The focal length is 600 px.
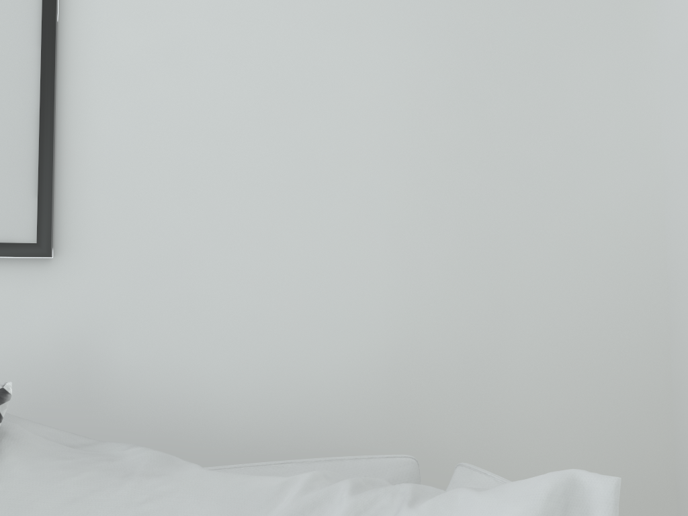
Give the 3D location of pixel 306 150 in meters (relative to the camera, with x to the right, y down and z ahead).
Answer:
(-0.06, -0.18, 1.00)

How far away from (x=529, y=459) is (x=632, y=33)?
89 cm

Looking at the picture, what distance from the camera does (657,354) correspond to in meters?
1.20

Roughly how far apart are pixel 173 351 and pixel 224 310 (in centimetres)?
10

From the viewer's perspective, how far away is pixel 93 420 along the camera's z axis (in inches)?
34.5

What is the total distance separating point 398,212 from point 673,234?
0.60m

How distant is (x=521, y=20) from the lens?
115cm

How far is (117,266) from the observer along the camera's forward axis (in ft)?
2.96

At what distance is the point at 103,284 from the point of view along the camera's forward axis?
89cm

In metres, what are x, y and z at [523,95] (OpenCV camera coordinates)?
(0.34, -0.31, 1.14)

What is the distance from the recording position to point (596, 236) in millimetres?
1176

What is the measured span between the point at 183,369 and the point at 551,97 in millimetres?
850

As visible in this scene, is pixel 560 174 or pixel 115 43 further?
pixel 560 174

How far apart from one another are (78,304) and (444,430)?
0.64 metres

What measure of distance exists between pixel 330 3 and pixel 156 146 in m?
0.39

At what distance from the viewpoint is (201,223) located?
944 mm

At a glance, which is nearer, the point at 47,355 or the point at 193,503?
the point at 193,503

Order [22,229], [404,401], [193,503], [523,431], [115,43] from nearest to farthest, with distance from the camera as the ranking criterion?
[193,503], [22,229], [115,43], [404,401], [523,431]

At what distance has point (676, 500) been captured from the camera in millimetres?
1196

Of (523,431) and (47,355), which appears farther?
(523,431)

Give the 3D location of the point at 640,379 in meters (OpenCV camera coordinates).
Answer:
(0.59, 0.24, 1.19)

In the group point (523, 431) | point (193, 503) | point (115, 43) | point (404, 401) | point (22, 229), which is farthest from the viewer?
point (523, 431)

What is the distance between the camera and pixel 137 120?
92cm
